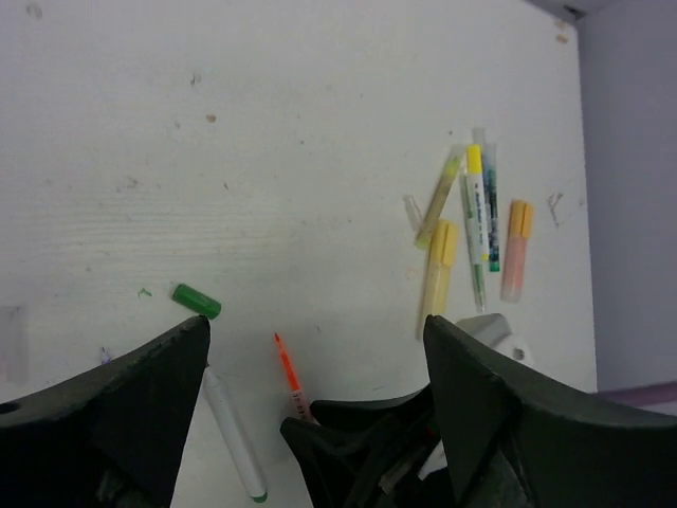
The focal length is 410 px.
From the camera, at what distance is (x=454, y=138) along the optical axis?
0.427 meters

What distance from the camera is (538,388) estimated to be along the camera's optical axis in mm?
84

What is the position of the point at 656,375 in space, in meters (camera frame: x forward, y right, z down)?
(0.568, 0.434, 0.164)

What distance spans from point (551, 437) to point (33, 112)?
0.939ft

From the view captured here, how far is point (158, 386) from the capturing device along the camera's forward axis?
10.4 cm

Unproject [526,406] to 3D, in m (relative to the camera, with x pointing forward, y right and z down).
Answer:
(0.074, 0.033, 0.027)

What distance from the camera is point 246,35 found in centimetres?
30.2

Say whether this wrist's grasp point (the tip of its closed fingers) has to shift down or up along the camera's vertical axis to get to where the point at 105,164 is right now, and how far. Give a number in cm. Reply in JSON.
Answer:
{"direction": "up", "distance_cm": 8.0}

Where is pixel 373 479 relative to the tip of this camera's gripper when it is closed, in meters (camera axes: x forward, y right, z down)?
(0.054, 0.022, 0.085)

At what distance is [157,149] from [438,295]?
10.44 inches

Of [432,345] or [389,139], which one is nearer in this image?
[432,345]

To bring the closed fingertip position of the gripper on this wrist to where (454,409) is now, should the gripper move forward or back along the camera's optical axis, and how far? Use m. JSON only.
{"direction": "back", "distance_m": 0.033}

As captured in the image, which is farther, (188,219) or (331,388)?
(331,388)

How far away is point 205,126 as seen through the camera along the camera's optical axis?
28.3cm

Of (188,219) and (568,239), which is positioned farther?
(568,239)

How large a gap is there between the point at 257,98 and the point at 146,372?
0.833 feet

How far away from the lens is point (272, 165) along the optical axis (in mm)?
310

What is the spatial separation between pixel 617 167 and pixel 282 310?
1.838 ft

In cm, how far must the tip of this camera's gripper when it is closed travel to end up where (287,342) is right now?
17.2

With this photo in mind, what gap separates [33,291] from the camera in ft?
0.740

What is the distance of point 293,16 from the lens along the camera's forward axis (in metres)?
0.325

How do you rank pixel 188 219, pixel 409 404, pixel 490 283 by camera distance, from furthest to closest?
pixel 490 283 → pixel 188 219 → pixel 409 404

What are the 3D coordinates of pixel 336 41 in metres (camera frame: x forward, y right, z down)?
(0.348, -0.007, -0.183)

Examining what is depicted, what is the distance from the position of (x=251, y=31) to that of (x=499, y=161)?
0.994ft

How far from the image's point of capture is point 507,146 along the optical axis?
479mm

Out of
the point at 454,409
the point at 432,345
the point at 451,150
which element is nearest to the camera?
the point at 454,409

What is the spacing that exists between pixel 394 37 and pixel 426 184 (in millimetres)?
141
